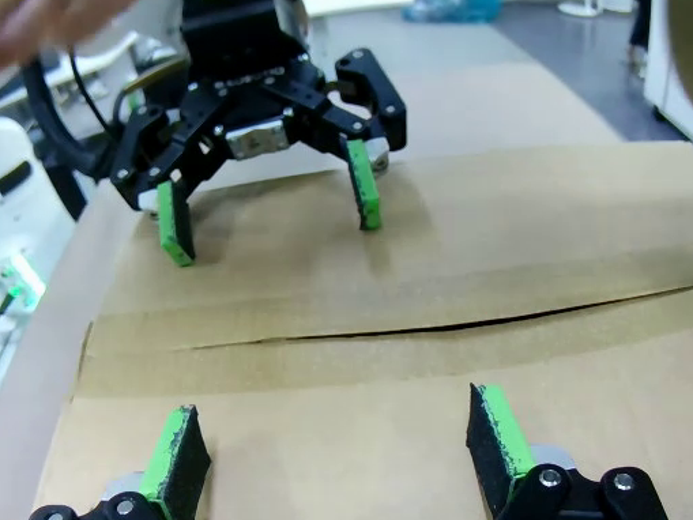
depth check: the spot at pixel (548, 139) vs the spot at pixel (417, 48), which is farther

the spot at pixel (417, 48)

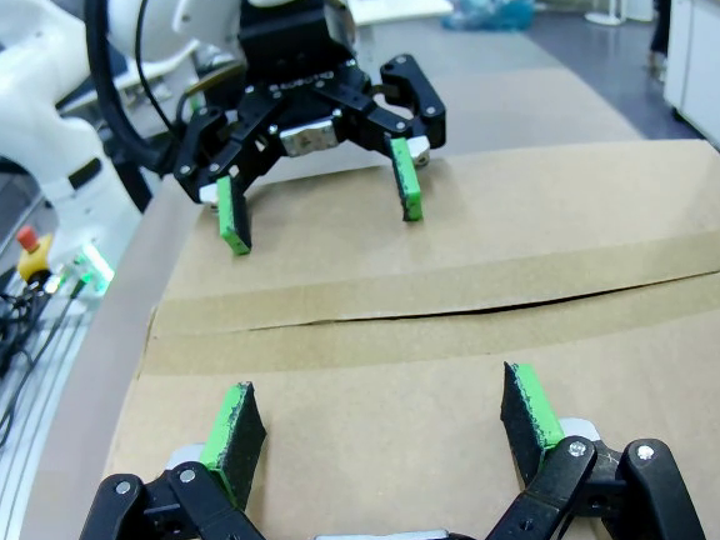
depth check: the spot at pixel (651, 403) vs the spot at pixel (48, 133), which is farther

the spot at pixel (48, 133)

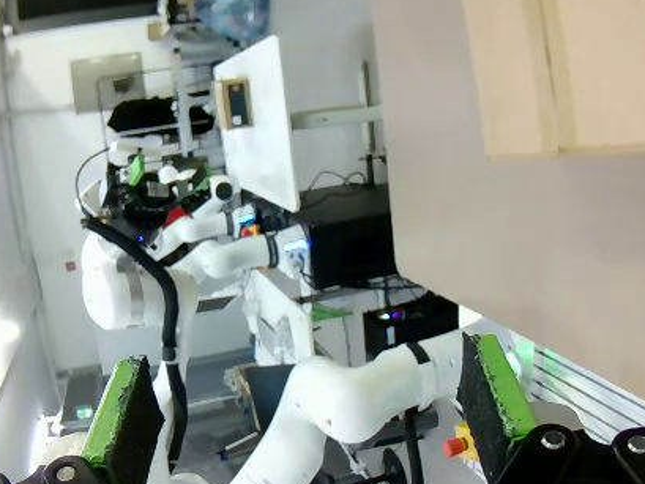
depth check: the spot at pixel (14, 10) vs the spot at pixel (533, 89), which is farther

the spot at pixel (14, 10)

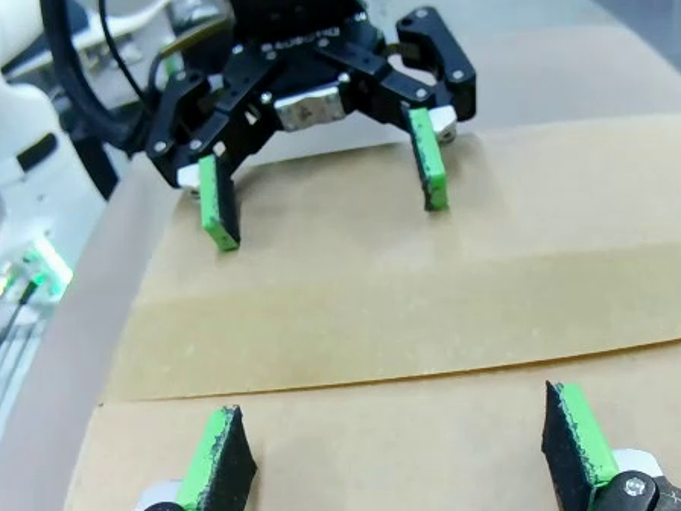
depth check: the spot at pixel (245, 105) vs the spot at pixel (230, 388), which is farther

the spot at pixel (245, 105)

